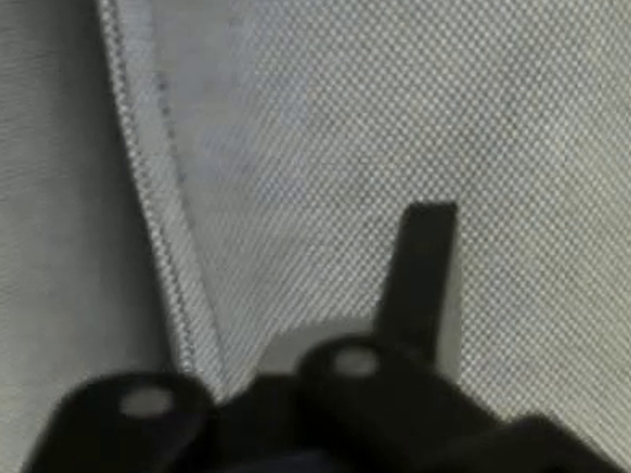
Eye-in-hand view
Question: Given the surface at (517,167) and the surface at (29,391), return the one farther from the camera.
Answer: I'd go with the surface at (29,391).

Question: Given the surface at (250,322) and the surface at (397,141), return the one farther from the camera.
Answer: I'd go with the surface at (250,322).

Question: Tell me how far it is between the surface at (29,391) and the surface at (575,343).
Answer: About 0.110 m, straight-line.

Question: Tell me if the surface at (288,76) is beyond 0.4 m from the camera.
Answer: No

